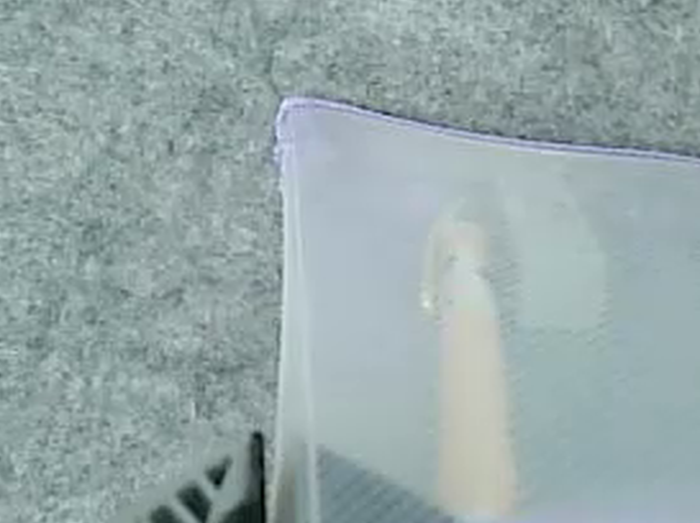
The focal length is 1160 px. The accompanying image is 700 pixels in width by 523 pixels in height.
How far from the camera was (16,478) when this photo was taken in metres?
0.262

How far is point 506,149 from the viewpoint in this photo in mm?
290

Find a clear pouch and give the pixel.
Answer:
[675,357]

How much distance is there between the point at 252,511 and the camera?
0.411 feet

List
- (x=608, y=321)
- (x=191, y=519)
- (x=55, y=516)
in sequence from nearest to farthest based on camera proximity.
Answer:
(x=191, y=519) → (x=608, y=321) → (x=55, y=516)

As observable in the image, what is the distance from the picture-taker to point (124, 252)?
0.276 meters

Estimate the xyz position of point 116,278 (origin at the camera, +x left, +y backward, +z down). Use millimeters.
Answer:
(55, -274, 4)

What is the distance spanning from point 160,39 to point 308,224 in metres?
0.064

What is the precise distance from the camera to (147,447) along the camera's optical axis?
26.6 cm

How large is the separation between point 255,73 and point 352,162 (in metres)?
0.035

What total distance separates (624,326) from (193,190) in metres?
0.108

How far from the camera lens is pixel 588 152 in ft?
0.969

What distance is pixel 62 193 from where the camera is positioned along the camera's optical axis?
277mm

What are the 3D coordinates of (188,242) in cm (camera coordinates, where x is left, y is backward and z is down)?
(3.9, -27.8, -0.5)

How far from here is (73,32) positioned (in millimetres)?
287

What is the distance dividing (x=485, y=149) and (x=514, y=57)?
0.028 metres

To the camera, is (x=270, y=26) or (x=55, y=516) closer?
(x=55, y=516)

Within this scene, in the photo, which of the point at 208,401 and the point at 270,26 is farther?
the point at 270,26
